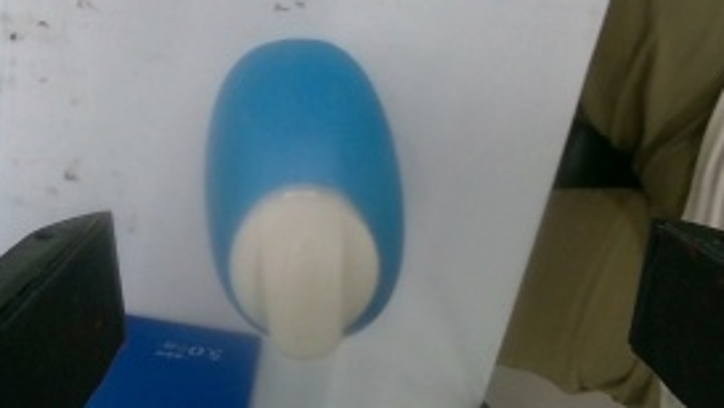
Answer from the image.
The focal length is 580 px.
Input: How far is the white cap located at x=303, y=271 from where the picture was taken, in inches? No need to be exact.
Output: 5 in
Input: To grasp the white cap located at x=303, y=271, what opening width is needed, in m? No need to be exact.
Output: 0.03 m
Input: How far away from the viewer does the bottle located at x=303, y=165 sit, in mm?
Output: 135 mm
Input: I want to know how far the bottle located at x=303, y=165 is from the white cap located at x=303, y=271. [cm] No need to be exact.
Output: 3 cm
